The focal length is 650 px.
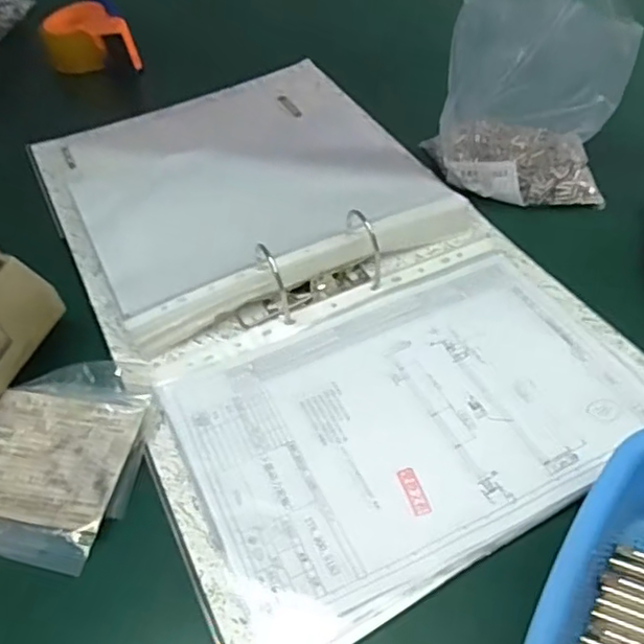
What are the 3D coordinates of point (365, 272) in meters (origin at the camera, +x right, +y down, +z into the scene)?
(0.037, -0.042, 0.556)

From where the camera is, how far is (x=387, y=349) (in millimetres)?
486

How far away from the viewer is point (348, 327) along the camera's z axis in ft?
1.65

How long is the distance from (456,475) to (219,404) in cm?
17.4

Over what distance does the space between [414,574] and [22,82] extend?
3.021ft

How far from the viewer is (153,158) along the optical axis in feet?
2.19

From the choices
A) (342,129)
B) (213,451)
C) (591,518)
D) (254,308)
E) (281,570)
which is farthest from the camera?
(342,129)

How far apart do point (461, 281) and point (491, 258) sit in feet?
0.13

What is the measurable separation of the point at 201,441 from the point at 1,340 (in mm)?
159

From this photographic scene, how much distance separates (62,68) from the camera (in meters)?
0.84

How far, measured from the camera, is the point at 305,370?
481 millimetres

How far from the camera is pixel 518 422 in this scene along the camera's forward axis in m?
0.43

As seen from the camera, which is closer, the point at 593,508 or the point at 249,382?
the point at 593,508

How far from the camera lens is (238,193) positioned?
2.112 ft

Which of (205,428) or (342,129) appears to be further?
(342,129)

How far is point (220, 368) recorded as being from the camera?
0.48 meters

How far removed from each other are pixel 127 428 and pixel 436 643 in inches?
9.64

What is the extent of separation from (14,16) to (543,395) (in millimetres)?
870

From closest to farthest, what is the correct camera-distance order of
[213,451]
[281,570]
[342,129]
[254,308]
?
[281,570] → [213,451] → [254,308] → [342,129]

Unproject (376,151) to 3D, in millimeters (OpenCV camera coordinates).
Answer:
(56, -173, 666)

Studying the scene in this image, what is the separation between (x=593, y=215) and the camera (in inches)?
22.82

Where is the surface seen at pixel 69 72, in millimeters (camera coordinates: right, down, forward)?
(-315, -312, 849)

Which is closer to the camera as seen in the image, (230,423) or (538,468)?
(538,468)
